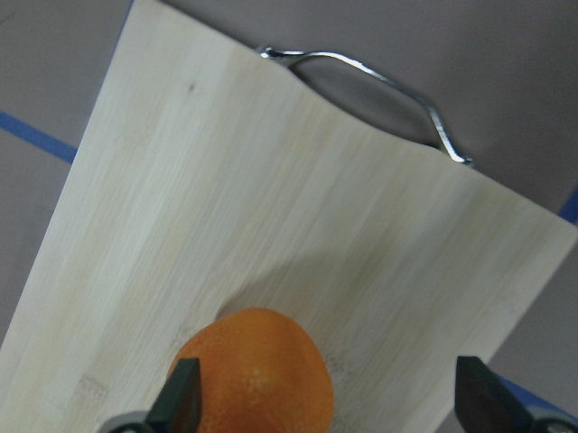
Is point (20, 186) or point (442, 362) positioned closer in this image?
point (442, 362)

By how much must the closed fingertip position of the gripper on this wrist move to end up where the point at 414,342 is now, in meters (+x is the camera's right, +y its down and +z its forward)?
(0.042, -0.002, 0.027)

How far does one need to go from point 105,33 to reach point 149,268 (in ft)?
0.356

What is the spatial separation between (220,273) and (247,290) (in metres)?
0.014

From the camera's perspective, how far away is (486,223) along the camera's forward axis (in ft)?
0.565

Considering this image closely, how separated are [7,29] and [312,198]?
0.536 feet

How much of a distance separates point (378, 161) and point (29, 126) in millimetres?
167

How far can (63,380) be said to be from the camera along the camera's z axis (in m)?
0.214

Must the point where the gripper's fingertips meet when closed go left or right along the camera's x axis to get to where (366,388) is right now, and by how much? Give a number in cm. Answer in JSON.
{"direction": "right", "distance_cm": 2.2}

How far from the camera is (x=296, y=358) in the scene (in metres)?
0.153

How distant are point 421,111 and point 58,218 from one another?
170mm

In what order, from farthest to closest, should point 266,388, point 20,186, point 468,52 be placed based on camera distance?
point 20,186 → point 468,52 → point 266,388

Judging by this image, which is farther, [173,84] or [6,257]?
[6,257]

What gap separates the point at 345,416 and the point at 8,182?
202mm

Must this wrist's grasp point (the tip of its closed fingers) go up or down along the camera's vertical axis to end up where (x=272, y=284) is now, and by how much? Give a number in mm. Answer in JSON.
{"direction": "up", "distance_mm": 28}

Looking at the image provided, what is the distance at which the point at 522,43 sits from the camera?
170 mm

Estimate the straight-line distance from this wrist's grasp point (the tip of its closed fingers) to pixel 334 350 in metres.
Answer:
0.033

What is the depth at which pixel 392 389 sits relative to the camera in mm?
193

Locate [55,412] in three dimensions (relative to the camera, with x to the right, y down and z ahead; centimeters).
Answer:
(-12.4, 10.2, 21.9)

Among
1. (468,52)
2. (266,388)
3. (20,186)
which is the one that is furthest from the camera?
(20,186)

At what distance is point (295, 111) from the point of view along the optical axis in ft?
0.563

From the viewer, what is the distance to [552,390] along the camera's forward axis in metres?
0.195

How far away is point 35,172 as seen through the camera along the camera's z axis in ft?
0.679

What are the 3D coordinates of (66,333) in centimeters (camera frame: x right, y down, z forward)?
(-11.2, 5.7, 20.8)

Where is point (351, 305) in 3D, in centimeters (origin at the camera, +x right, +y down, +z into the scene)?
(2.7, 3.9, 18.6)

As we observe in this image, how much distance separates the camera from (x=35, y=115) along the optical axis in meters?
0.201
